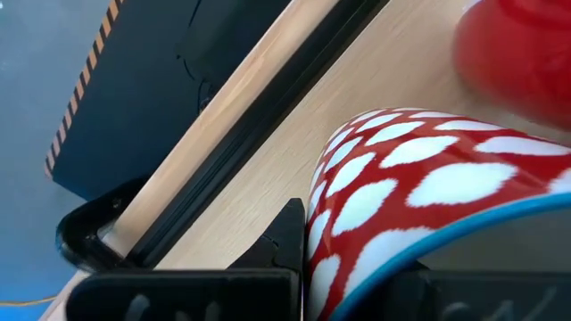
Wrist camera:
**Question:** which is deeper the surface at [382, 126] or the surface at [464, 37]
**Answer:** The surface at [464, 37].

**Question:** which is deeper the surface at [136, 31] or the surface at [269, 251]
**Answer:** The surface at [136, 31].

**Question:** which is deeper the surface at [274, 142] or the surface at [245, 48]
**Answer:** The surface at [245, 48].

